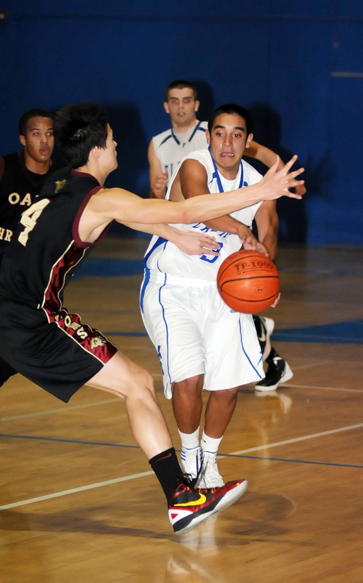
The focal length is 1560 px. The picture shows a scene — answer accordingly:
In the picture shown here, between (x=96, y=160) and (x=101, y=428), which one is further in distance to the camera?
(x=101, y=428)

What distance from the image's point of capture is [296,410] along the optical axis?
31.3ft

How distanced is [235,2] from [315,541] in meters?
19.1

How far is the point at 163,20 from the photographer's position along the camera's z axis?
81.8 ft

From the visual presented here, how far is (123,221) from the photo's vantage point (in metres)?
6.11

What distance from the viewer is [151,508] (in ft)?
21.7

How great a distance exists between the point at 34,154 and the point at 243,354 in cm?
308

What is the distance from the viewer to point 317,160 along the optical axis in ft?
79.9

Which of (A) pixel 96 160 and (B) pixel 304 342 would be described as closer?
(A) pixel 96 160

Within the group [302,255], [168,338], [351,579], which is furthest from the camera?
[302,255]

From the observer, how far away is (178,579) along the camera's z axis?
5.31 m

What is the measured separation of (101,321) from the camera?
14313 millimetres

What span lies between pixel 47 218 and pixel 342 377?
5331mm

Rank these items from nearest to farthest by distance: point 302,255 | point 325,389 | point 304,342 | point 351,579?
point 351,579
point 325,389
point 304,342
point 302,255

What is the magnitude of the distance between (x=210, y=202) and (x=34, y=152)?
3.84m

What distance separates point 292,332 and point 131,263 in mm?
8234

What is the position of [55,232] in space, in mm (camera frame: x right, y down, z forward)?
(-487, -228, 6002)

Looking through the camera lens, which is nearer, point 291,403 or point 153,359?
point 291,403

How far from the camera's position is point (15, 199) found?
30.9ft

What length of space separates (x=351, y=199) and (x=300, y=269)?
3.99 meters

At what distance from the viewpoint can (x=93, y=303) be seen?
52.6 ft

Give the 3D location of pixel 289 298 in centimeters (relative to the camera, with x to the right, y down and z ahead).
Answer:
(117, 7, 1684)

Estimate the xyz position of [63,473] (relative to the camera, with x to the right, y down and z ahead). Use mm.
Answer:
(-562, 865, 7392)
